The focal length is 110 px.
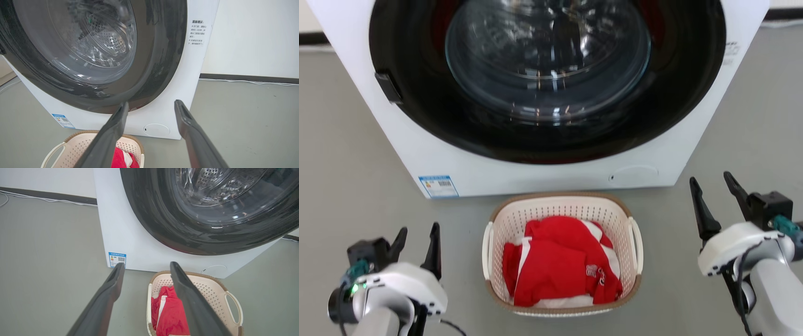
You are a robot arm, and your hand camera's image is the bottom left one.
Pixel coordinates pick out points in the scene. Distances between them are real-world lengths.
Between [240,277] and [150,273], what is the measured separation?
1.738ft

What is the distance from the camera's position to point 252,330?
0.476 metres

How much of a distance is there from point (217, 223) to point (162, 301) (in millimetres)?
348

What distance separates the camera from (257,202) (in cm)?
30.6

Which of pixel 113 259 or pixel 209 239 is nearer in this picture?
pixel 209 239

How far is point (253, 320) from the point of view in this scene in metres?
0.505

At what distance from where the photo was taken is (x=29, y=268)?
0.539 meters

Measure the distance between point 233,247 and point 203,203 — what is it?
0.187 m

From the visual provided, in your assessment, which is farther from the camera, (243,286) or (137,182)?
(243,286)

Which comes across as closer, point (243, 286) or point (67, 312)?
point (67, 312)

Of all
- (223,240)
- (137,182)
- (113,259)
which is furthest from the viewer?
(113,259)

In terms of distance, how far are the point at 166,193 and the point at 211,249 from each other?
248 millimetres

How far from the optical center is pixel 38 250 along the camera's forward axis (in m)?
0.608

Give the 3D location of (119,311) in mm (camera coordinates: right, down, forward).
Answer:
(-120, 261, 470)

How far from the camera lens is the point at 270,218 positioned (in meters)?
0.299

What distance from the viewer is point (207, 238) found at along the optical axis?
37.4 centimetres

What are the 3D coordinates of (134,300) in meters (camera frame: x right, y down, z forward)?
(-0.061, 0.229, 0.506)

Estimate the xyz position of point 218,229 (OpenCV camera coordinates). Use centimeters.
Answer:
(21.8, -6.0, 35.5)

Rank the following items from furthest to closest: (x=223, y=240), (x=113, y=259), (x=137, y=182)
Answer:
(x=113, y=259) → (x=223, y=240) → (x=137, y=182)

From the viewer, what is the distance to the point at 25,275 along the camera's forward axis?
514 millimetres

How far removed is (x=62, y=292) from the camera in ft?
1.602

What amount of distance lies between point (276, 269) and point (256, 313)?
436 mm

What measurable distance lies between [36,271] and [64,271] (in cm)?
13.2
